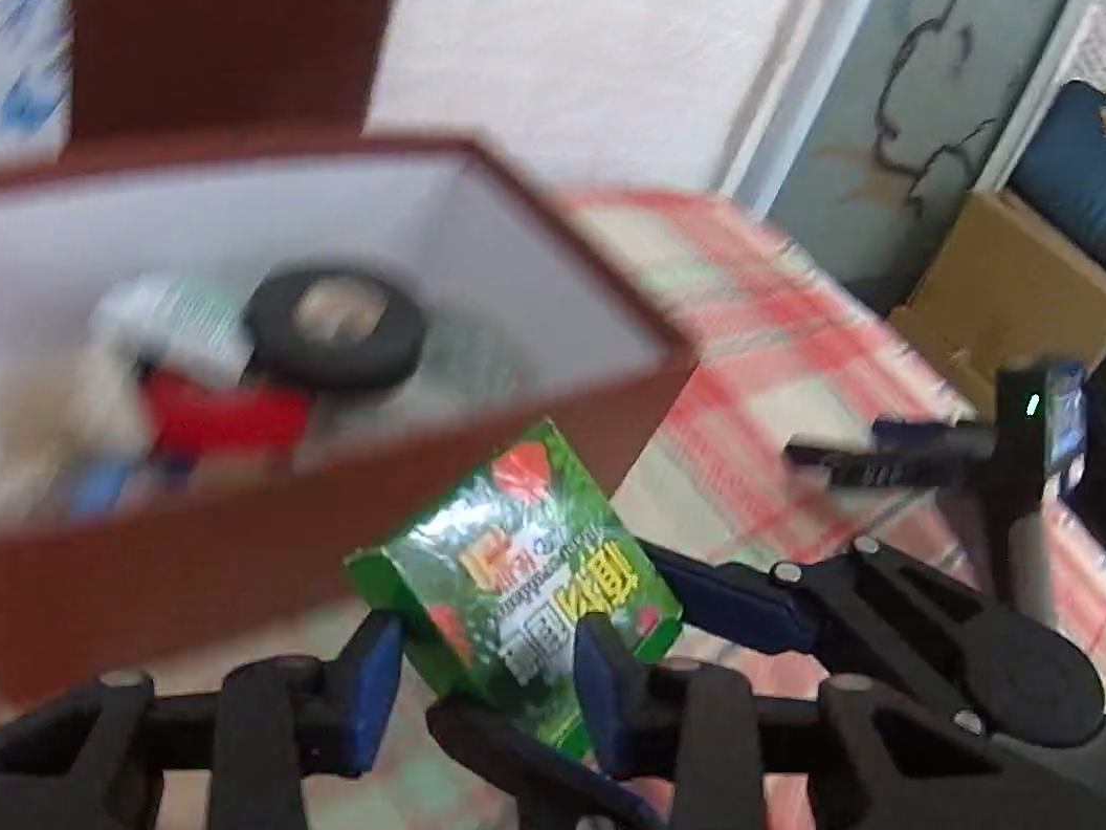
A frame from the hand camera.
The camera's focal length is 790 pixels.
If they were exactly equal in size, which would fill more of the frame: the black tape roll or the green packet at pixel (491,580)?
the green packet

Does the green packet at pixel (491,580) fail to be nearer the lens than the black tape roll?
no

